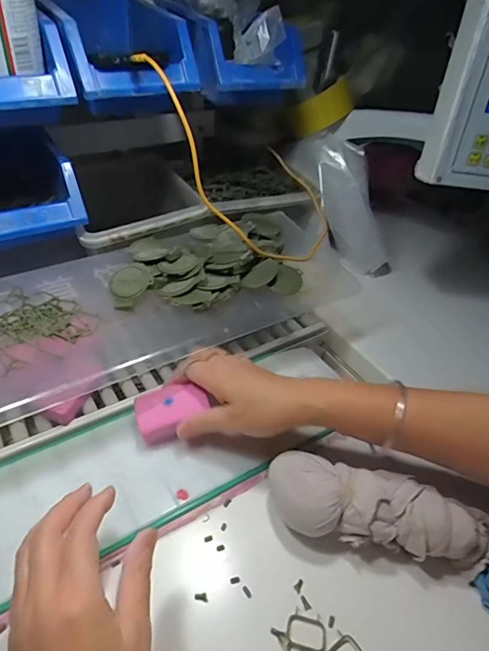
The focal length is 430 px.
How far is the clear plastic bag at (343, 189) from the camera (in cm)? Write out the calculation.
Edges: (333, 82), (379, 276)
Actual size ≈ 30.7 cm
Size in the image = √((379 − 333)² + (276 − 82)²) = 199 px
Distance = focal length × actual size / size in the image = 430 × 30.7 / 199 = 66.3 cm
